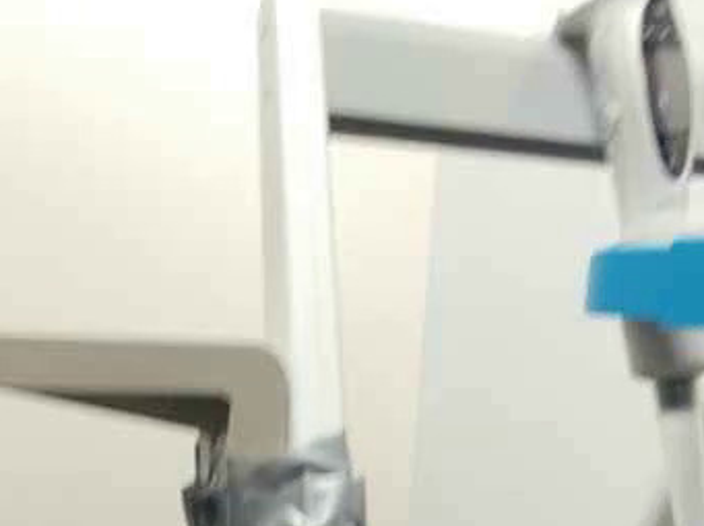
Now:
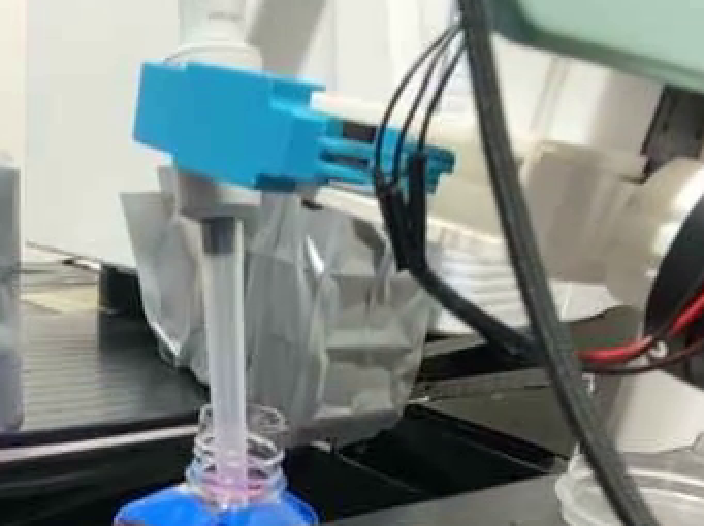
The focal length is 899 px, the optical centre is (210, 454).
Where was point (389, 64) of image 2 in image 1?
out of view
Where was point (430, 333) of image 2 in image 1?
out of view
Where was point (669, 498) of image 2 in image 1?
out of view
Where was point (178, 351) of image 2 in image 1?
out of view
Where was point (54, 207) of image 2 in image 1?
out of view
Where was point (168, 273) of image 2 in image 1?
out of view
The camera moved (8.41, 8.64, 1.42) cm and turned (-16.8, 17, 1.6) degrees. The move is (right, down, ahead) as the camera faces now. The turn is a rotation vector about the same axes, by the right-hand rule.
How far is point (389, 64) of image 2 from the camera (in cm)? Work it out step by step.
Same point in image 1: out of view, so can't triangulate
Depth by eye ≈ 43.2 cm
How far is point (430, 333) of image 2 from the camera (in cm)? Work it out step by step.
Same point in image 1: out of view, so can't triangulate
Depth by eye ≈ 50.5 cm
